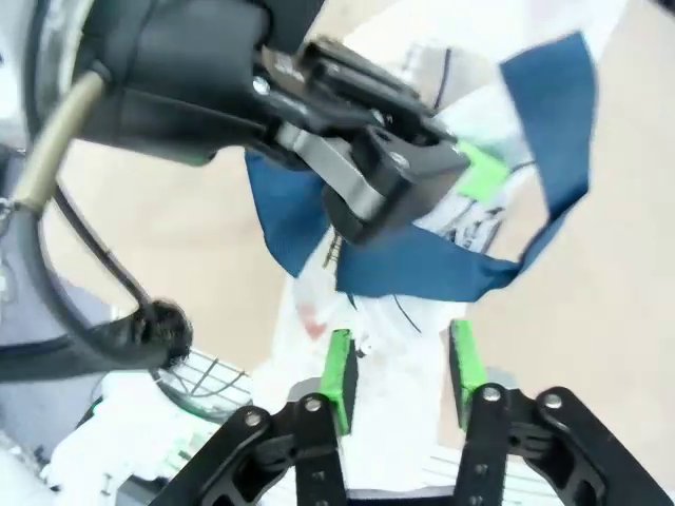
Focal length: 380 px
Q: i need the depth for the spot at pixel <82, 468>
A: about 36.9 cm
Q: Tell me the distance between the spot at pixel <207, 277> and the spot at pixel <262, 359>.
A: about 10.5 cm
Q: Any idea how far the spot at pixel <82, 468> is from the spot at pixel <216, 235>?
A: about 35.6 cm
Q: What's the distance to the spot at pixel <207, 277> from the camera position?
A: about 39.3 cm
